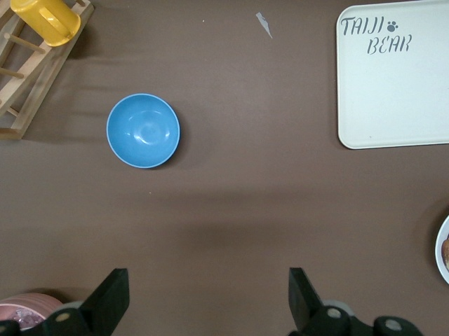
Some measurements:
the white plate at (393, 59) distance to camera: 51.2 centimetres
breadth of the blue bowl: 13.2 centimetres
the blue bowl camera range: 52.7 centimetres
